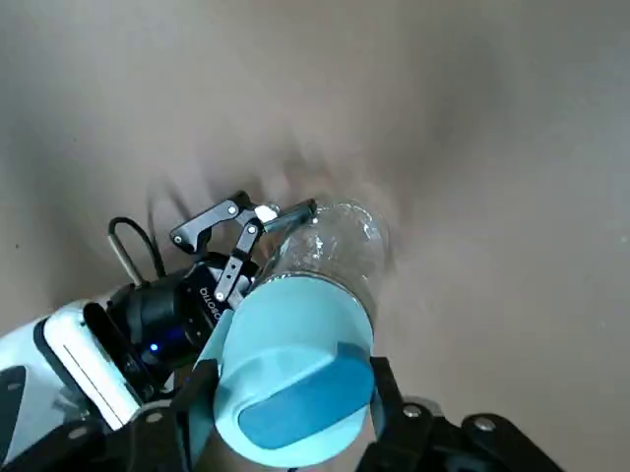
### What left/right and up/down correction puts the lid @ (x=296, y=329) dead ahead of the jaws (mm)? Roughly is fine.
1 mm right and 22 mm up

